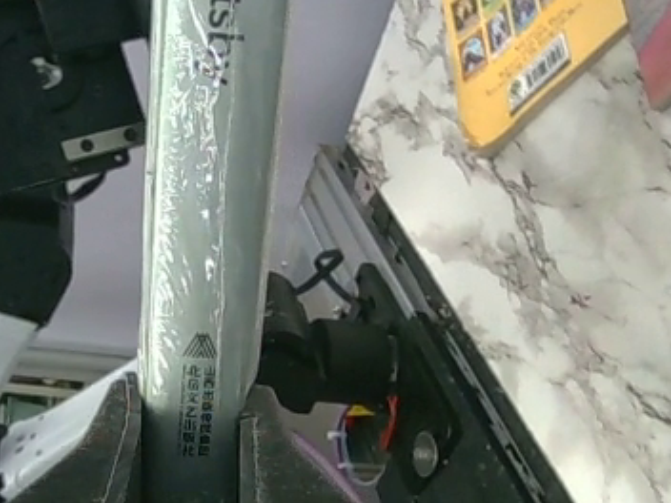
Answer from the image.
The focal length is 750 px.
**In terms of depth, which comes first from the camera: the point at column 96, row 296 or the point at column 33, row 164? Answer in a sentence.**
I'd say the point at column 33, row 164.

**From the camera, how far is the point at column 509, row 214? (Unit: mm) Tell me briefly.**
Approximately 474 mm.

**distance from camera to the point at column 431, row 10? (Unit: mm) Answer in a sentence.**
It's roughly 608 mm from the lens.

**the depth at the point at column 559, row 48? (Unit: mm) Tell me briefly.**
Somewhere near 445 mm.

